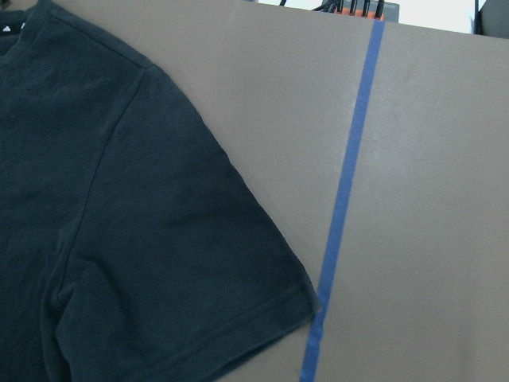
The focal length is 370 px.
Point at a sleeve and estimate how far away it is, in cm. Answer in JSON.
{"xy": [184, 280], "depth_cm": 27.9}
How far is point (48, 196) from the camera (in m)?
0.304
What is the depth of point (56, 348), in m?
0.262
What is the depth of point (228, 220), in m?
0.291
